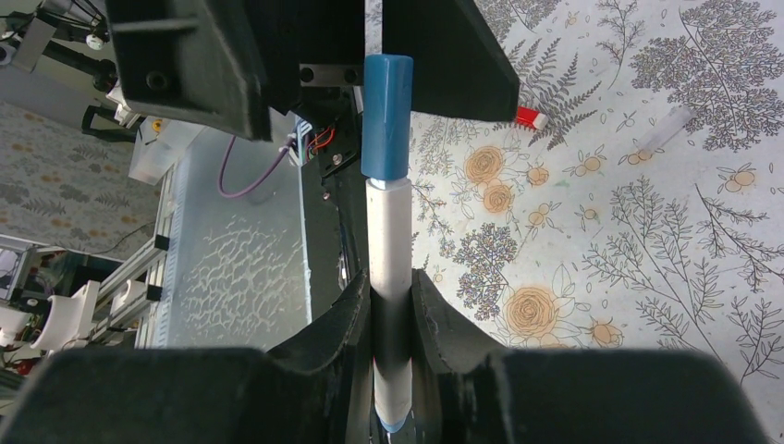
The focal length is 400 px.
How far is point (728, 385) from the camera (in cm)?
3.2
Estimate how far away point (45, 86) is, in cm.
207.5
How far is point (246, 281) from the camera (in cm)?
56.2
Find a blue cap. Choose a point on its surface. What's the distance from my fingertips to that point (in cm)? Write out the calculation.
Where the fingertips would meet: pixel (393, 275), depth ≈ 14.9 cm
Blue cap: pixel (387, 68), depth ≈ 9.5 cm
Ahead = object depth - fingertip depth = 9.5 - 14.9 = -5.4 cm
Right of the fingertips ≈ -0.1 cm
Down from the fingertips ≈ -5.6 cm
Straight-line distance = √(ahead² + right² + down²) = √((-5.4)² + (-0.1)² + (-5.6)²) = 7.8 cm
